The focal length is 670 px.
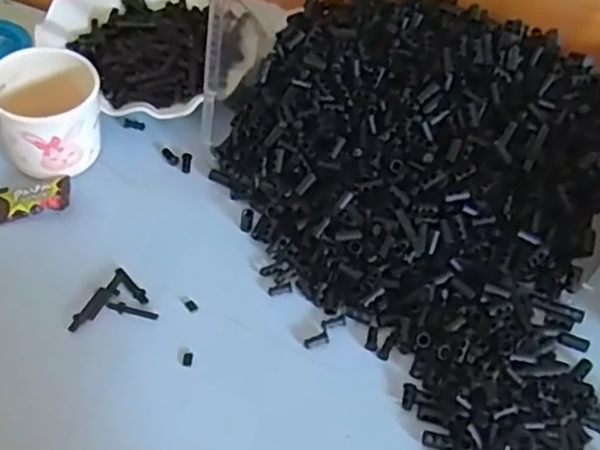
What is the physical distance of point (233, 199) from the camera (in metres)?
0.51

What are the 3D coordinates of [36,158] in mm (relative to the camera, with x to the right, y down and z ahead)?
(-186, -47, 467)

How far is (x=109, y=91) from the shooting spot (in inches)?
20.98

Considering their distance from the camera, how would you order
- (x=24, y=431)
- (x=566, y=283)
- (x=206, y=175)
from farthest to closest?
(x=206, y=175) → (x=566, y=283) → (x=24, y=431)

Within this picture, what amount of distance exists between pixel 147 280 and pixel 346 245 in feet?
0.45

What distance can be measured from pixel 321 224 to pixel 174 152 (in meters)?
0.14

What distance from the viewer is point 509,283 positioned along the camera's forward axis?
0.48 m

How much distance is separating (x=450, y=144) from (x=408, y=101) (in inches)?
1.79

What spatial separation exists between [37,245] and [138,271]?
7.3cm

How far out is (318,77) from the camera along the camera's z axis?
0.51 meters

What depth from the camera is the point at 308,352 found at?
0.44m

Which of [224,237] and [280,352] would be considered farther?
[224,237]

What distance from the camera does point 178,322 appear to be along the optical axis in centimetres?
44.2

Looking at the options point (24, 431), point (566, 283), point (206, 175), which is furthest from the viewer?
point (206, 175)

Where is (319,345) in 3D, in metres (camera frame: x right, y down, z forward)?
(0.013, 0.079, 0.444)

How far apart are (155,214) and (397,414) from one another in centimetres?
22.0

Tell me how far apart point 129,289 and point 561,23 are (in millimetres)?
378

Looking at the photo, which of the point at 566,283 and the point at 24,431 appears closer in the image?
the point at 24,431

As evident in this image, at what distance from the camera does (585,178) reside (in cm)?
47.3

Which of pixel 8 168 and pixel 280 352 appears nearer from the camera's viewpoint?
pixel 280 352

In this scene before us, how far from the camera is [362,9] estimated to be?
0.52 metres

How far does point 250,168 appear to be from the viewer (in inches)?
20.07

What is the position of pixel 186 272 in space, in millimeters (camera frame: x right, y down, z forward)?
(-79, 33, 466)
